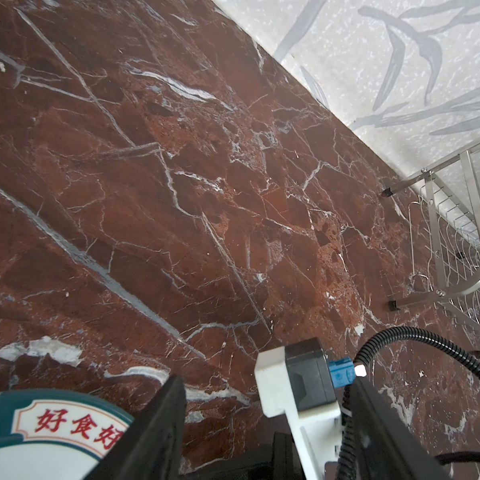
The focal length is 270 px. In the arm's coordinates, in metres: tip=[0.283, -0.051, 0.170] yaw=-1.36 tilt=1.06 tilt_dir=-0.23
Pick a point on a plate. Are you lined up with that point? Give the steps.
Plate: at (21, 434)
Going straight down, the gripper lands at: (148, 383)
Error right in the picture: about -0.068 m
Error up in the picture: about -0.023 m
Picture right, in the arm's axes = (cos(yaw), sin(yaw)) = (cos(-1.36), sin(-1.36)) = (0.209, -0.978)
Picture up, in the arm's axes = (-sin(yaw), cos(yaw)) = (0.978, 0.209)
Move = error right * picture right + error up * picture up = -0.068 * (0.209, -0.978) + (-0.023) * (0.978, 0.209) = (-0.037, 0.062) m
New position = tip + move = (0.283, -0.051) + (-0.037, 0.062) = (0.246, 0.011) m
Distance to move = sqrt((-0.037)^2 + 0.062^2) = 0.072 m
Lined up (within 0.02 m)? 0.072 >= 0.02, so no
